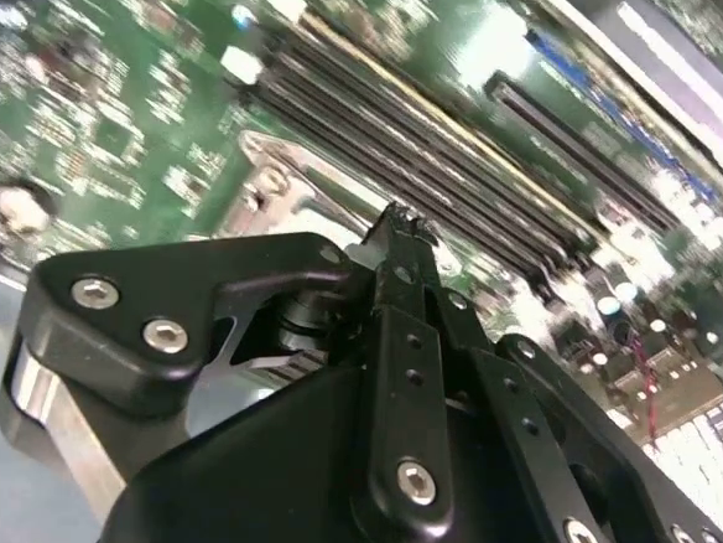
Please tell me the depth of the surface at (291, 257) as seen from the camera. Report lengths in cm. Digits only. 10.2
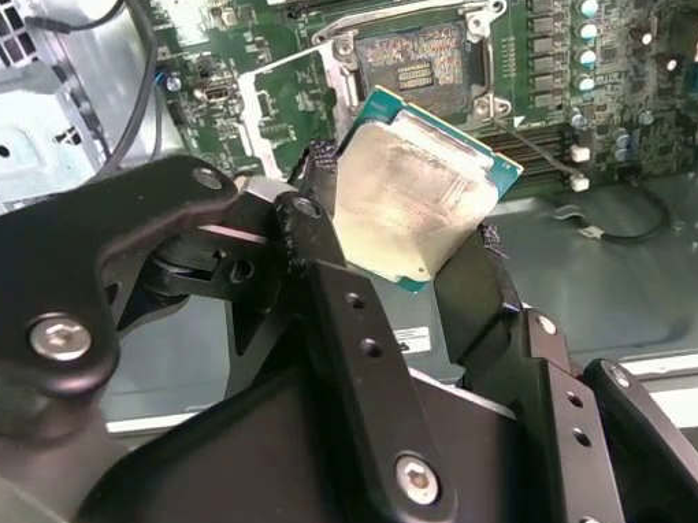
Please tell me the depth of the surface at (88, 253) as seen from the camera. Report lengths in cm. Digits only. 7.4
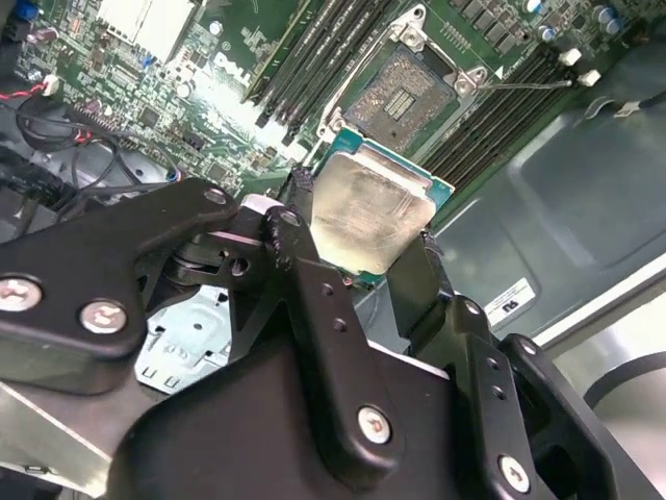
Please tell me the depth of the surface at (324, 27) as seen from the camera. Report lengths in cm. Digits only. 25.0
